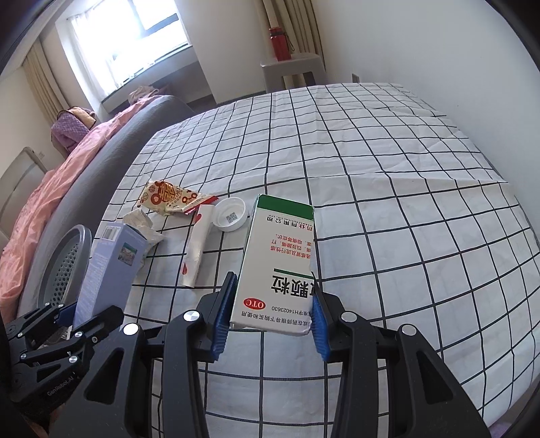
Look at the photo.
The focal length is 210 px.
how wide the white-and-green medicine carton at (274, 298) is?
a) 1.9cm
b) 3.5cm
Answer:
b
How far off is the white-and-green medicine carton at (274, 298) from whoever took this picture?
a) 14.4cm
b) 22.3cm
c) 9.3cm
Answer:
c
